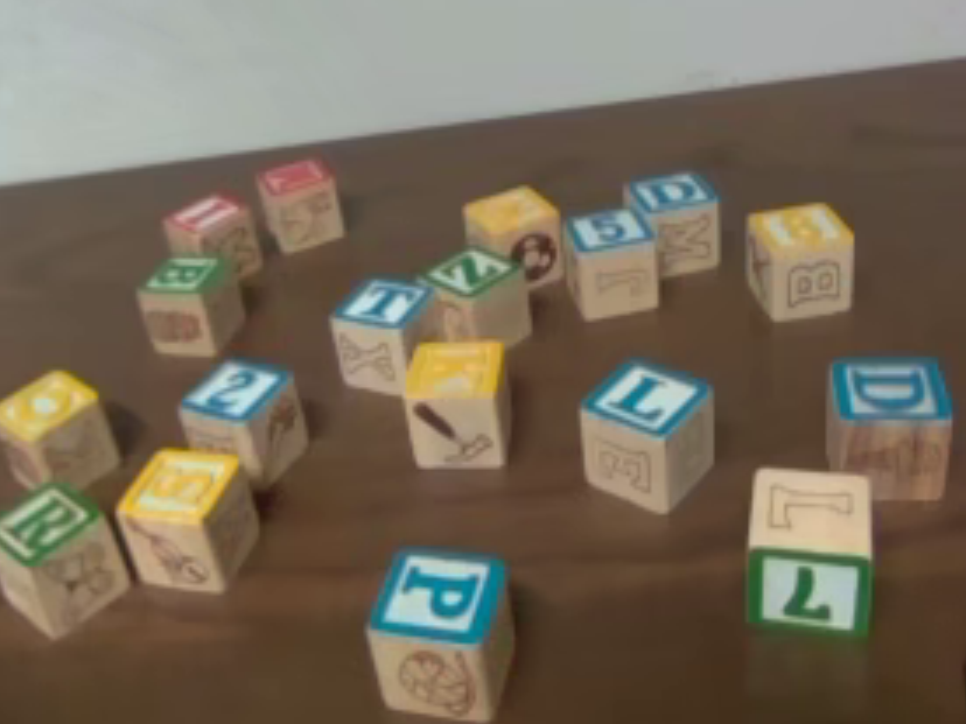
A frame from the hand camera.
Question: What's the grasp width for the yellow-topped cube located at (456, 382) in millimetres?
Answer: 32mm

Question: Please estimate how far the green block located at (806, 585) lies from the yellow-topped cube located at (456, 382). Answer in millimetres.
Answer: 123mm

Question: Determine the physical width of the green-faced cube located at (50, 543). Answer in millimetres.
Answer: 39mm

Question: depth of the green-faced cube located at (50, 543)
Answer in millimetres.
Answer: 329mm

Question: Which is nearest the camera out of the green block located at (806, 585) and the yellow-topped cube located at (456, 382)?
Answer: the green block

